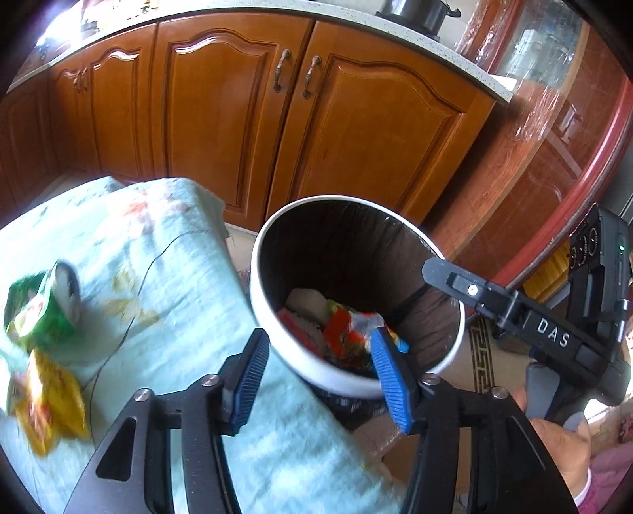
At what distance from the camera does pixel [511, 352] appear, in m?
Close to 0.877 metres.
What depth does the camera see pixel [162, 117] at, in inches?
Approximately 19.6 inches.
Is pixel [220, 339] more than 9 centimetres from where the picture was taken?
Yes
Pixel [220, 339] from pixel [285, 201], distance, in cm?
59.6 centimetres or so.
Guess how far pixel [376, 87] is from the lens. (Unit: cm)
That's 41.2 centimetres.
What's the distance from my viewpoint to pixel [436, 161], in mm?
Roughly 510 millimetres from the viewpoint.
